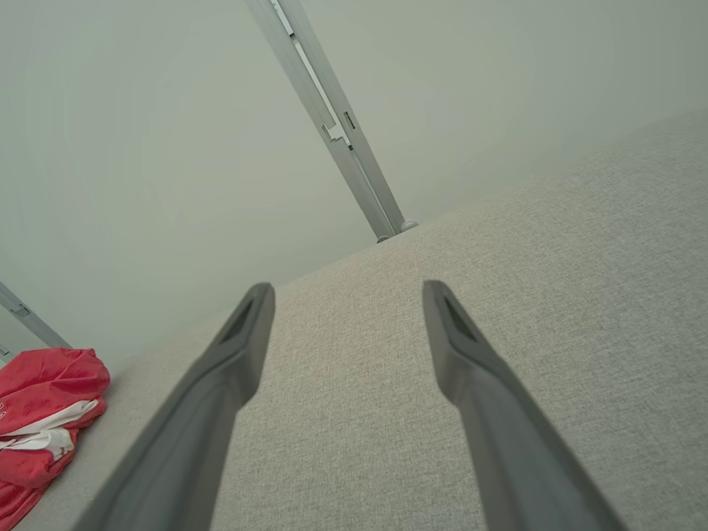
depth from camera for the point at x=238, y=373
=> Somewhere near 82 mm.
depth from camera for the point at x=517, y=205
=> Somewhere near 402 mm.
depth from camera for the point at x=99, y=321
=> Somewhere near 902 mm.
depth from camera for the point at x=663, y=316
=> Somewhere near 227 mm.
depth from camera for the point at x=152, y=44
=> Somewhere near 621 mm.
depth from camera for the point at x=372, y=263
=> Somewhere near 439 mm.
